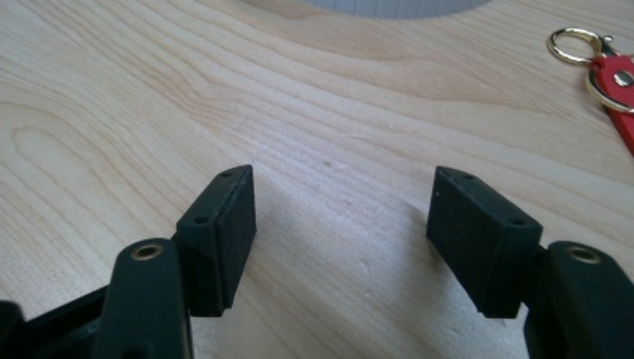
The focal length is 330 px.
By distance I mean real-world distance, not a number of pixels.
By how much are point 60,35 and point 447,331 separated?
0.667 feet

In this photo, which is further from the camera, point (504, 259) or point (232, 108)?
point (232, 108)

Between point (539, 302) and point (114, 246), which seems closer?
point (539, 302)

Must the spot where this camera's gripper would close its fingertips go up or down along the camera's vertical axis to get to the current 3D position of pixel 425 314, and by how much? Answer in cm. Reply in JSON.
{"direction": "down", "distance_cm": 3.3}

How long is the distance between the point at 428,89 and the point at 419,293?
0.084m

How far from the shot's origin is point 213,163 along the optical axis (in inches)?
4.70

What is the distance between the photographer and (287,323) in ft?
0.308

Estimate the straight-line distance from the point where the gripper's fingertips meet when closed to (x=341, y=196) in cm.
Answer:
0.1

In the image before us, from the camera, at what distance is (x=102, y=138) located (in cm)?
12.5

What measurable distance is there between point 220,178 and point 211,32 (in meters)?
0.100

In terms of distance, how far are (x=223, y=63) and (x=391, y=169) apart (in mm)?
87

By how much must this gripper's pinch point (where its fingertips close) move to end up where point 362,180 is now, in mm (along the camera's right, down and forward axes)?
(8, -6, 4)

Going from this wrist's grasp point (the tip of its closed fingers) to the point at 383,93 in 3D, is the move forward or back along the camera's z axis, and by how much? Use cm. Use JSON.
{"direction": "forward", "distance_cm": 2.3}

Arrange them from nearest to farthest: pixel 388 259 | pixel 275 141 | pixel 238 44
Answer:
pixel 388 259 → pixel 275 141 → pixel 238 44

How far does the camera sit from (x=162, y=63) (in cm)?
14.4

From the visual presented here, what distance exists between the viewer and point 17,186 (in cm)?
11.5

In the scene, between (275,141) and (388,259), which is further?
(275,141)

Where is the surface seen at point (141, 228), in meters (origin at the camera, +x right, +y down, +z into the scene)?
(-0.058, 0.016, 0.108)

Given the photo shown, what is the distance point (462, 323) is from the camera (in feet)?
0.308

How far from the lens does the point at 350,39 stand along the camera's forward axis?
5.97 inches

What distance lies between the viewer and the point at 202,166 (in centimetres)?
11.9

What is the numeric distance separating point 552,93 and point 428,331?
0.113m

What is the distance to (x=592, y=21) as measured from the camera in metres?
0.159

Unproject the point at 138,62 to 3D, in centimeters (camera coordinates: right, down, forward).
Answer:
(-8.0, -5.2, 14.4)

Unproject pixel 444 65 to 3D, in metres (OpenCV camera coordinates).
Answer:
(0.057, -0.051, 0.144)

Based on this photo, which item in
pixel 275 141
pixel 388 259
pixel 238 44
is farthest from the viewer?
pixel 238 44

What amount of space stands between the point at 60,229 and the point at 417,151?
0.417 ft
